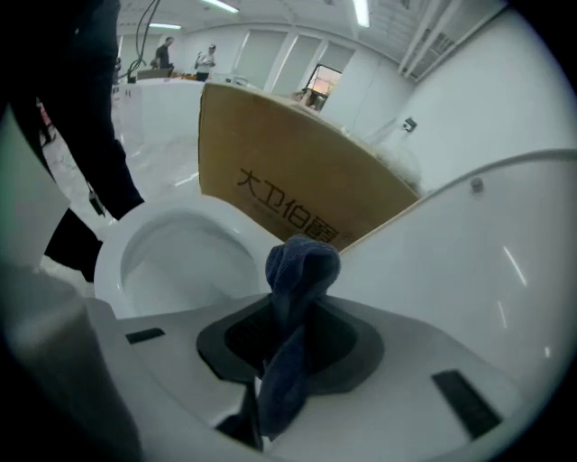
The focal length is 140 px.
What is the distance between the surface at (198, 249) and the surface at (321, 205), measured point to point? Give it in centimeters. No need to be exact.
About 35 cm
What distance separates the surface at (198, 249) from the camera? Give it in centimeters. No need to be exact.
About 33 cm
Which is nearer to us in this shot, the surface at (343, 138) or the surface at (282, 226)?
The surface at (343, 138)
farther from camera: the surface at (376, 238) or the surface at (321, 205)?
The surface at (321, 205)
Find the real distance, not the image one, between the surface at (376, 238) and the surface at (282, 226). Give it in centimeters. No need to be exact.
About 30 cm
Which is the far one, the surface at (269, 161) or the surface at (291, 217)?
The surface at (291, 217)
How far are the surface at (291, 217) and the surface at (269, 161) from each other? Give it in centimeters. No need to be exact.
About 17 cm
